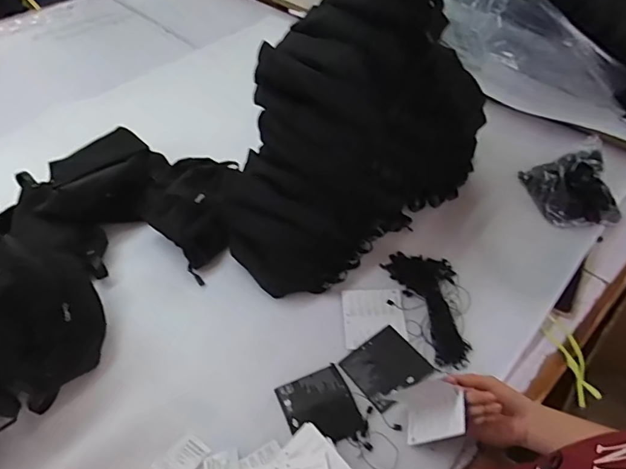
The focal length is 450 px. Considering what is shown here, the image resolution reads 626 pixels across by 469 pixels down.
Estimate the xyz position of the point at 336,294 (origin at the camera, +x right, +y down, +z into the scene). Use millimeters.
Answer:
(37, 94, 709)

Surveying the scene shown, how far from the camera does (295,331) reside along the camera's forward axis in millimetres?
666

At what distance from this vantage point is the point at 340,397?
1.912 feet

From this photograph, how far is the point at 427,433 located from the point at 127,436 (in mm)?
367

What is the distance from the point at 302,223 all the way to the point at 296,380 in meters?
0.220

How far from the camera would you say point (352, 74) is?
540mm

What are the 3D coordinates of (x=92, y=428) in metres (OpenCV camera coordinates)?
(-0.278, 0.244, 0.566)

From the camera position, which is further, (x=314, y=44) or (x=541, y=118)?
(x=541, y=118)

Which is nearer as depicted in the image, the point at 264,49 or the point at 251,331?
the point at 264,49

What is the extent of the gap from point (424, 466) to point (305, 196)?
1.338ft

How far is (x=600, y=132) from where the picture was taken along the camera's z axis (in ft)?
2.845

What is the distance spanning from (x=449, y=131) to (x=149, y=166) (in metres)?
0.533

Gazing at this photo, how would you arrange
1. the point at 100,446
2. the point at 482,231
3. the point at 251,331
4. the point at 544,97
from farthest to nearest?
1. the point at 544,97
2. the point at 482,231
3. the point at 251,331
4. the point at 100,446

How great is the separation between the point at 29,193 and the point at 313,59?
544 millimetres

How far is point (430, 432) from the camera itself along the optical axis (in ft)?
1.750

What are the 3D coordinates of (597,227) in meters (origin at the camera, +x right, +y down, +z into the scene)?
(0.494, -0.012, 0.786)

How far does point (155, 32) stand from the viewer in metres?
1.385

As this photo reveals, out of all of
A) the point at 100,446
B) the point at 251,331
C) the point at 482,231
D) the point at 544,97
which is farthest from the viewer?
the point at 544,97

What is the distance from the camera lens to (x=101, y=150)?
85.7cm

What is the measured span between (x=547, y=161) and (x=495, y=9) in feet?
1.069

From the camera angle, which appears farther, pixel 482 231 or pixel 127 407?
pixel 482 231

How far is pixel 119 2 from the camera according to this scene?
1.523 metres

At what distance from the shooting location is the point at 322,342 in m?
0.655
